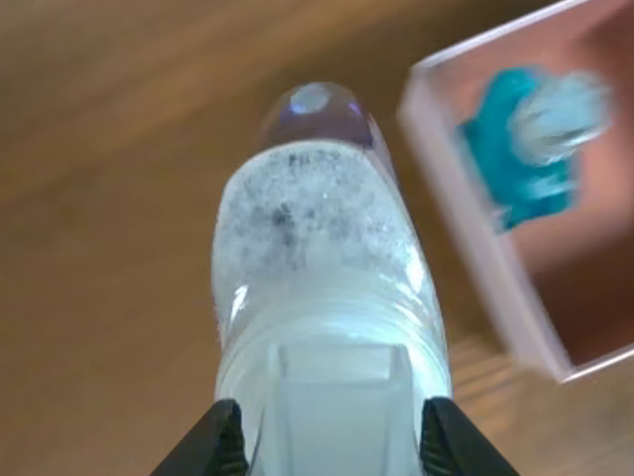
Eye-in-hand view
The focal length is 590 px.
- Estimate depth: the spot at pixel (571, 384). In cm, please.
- Maybe 39.2 centimetres.
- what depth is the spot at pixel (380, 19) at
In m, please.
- Its depth is about 0.421 metres.
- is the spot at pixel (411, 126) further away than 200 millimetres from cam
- yes
